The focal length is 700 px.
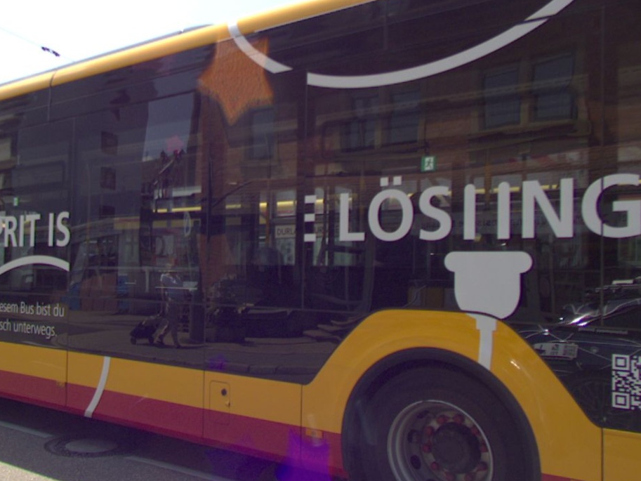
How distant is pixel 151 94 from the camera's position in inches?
206

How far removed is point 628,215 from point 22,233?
4735mm

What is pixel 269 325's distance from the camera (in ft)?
14.8

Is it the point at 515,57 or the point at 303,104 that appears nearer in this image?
the point at 515,57

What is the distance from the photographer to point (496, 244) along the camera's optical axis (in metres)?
3.81

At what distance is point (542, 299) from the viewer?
12.0 ft

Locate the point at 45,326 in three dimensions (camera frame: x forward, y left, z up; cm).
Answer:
(567, 234, -72)

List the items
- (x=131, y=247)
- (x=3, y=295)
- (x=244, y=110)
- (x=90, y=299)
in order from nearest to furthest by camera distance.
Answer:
(x=244, y=110) < (x=90, y=299) < (x=3, y=295) < (x=131, y=247)

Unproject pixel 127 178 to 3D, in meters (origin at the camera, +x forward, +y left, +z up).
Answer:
(8.19, 2.33, 0.74)

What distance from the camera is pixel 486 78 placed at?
409 centimetres

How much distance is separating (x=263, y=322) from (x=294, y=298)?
301 millimetres

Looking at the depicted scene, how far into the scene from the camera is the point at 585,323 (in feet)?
11.8

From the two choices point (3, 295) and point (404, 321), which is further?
point (3, 295)

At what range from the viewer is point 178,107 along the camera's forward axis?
493cm

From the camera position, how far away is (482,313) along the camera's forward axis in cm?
384

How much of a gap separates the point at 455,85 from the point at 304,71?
0.95m

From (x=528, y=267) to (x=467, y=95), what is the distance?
3.10 ft

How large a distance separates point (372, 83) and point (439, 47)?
0.43m

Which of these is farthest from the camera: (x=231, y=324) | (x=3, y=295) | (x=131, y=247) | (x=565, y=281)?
(x=131, y=247)

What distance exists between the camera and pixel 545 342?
368cm

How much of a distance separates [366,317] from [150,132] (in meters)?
2.46

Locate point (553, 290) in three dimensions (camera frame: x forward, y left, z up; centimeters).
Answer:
(370, -111, -24)

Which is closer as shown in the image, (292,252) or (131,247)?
(292,252)
